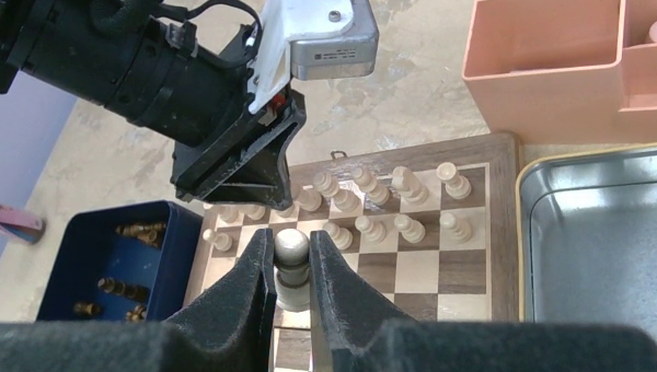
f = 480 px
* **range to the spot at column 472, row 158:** 34.6 cm.
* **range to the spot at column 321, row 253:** 11.7 cm.
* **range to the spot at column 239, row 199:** 33.1 cm.
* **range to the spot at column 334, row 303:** 8.6 cm.
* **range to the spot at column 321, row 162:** 41.9 cm.
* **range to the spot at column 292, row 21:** 22.3 cm.
